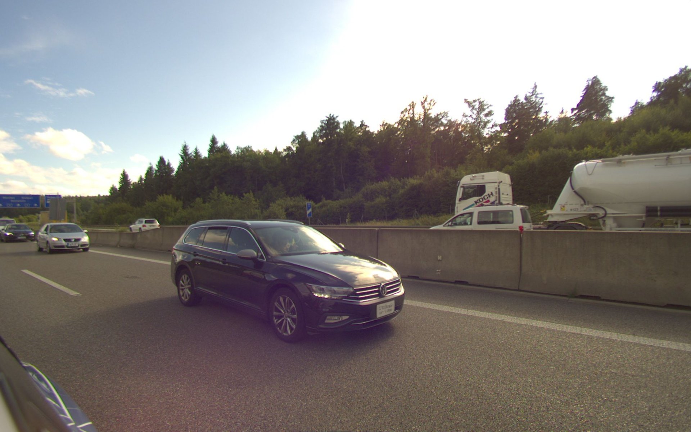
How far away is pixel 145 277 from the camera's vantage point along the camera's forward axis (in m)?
9.65

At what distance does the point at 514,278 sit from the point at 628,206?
11187mm

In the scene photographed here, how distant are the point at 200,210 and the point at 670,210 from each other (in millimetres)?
60181

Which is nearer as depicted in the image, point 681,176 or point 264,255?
point 264,255

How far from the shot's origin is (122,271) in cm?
1086

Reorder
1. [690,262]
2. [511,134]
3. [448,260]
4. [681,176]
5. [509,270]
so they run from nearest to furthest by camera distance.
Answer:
1. [690,262]
2. [509,270]
3. [448,260]
4. [681,176]
5. [511,134]

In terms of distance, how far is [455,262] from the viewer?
799 centimetres

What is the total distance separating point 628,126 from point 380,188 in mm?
31676

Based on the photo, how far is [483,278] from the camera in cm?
746

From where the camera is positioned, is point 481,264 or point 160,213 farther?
point 160,213

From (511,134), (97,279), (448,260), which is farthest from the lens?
(511,134)

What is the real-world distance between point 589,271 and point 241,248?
19.7 ft

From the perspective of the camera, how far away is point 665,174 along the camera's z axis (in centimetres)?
1345

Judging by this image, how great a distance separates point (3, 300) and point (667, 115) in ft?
193

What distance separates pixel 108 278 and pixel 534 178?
55.2 feet

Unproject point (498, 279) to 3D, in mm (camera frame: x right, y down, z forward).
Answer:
(3205, 1271, 7270)

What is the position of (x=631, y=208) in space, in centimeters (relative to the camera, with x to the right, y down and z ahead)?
(1188, -23, 1463)

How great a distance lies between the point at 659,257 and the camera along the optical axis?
5773 mm

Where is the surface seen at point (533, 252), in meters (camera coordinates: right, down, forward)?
(3.76, 0.72, 6.98)

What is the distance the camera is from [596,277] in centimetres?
632

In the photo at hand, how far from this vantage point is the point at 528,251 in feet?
23.1

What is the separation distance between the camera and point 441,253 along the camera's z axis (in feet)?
26.9

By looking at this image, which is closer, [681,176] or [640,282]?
[640,282]
